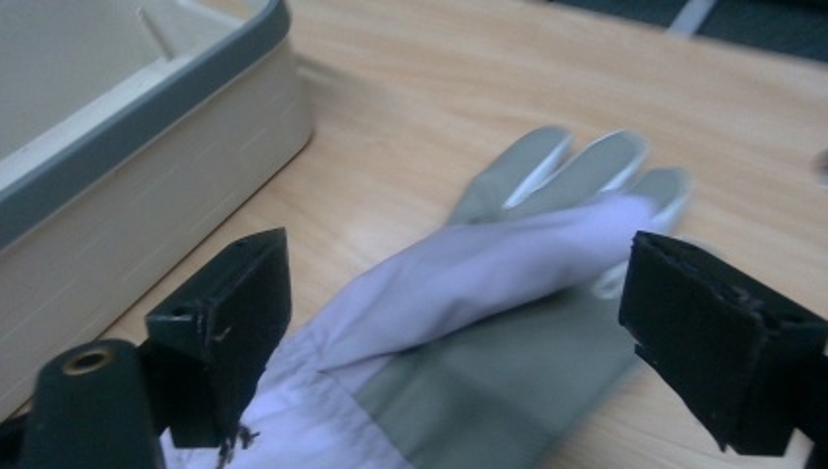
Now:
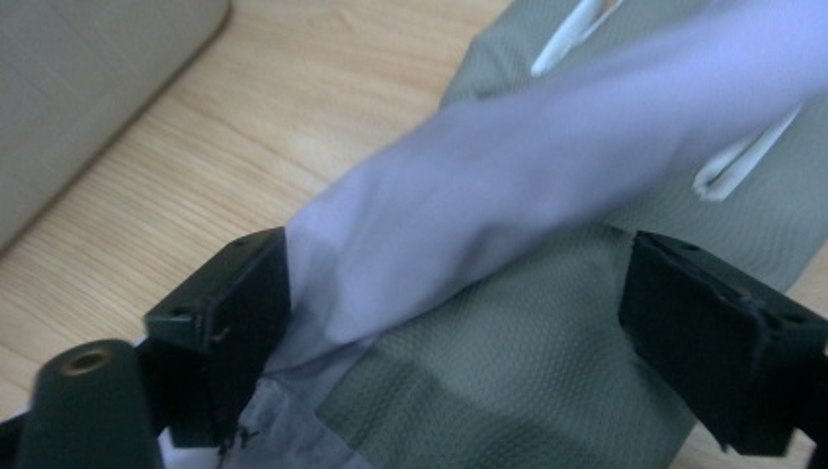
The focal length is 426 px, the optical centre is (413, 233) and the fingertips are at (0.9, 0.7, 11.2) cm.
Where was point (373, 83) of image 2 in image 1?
[405, 195]
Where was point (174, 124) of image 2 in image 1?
[269, 209]
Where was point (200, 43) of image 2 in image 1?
[292, 155]
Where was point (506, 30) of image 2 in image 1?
[494, 175]
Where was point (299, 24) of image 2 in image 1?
[359, 147]
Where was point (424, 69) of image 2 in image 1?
[440, 188]
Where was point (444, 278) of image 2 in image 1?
[433, 326]
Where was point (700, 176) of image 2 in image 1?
[598, 283]
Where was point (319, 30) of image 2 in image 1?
[372, 153]
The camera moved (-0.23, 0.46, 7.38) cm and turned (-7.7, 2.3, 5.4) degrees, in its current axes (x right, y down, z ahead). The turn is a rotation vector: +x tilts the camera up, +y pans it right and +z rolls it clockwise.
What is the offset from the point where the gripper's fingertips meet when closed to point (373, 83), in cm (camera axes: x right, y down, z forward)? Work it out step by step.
Same point in image 1: (405, 195)
Lens distortion: small
Without the rotation = (405, 195) rotated by (7.7, -2.3, -5.4) degrees = (381, 138)
Shift in y = 138 - 83 = 55 px
Pixels from centre = 138 - 233 = -95 px
Depth = (focal length × move down - pixels from centre × move ahead) / shift = (426 × 0.46 - (-95) × 7.38) / 55 = (195.96 - (-701.1)) / 55 = 897.06 / 55 = 16.3 cm
Right of the camera = (x - centre x) × depth / focal length = (373 - 413) × 16.3 / 426 = -1.5 cm
Down from the camera = (y - centre y) × depth / focal length = (83 - 233) × 16.3 / 426 = -5.7 cm
Offset = (right, down, depth) - fingertips = (-1.5, -5.7, 16.3) - (0.9, 0.7, 11.2) = (-2.4, -6.4, 5.1) cm
Is that point where the fingertips would close? no
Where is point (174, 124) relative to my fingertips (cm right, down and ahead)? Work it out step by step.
Same point in image 1: (269, 209)
Lens distortion: small
Without the rotation = (269, 209) rotated by (7.7, -2.3, -5.4) degrees = (243, 165)
Shift in x = 243 - 174 = 69 px
Pixels from centre = 243 - 413 = -170 px
Depth = (focal length × move right - pixels from centre × move ahead) / shift = (426 × (-0.23) - (-170) × 7.38) / 69 = (-97.98 - (-1254.6)) / 69 = 1156.62 / 69 = 16.8 cm
Right of the camera = (x - centre x) × depth / focal length = (174 - 413) × 16.8 / 426 = -9.4 cm
Down from the camera = (y - centre y) × depth / focal length = (124 - 233) × 16.8 / 426 = -4.3 cm
Offset = (right, down, depth) - fingertips = (-9.4, -4.3, 16.8) - (0.9, 0.7, 11.2) = (-10.3, -5.0, 5.6) cm
Is that point where the fingertips would close? no
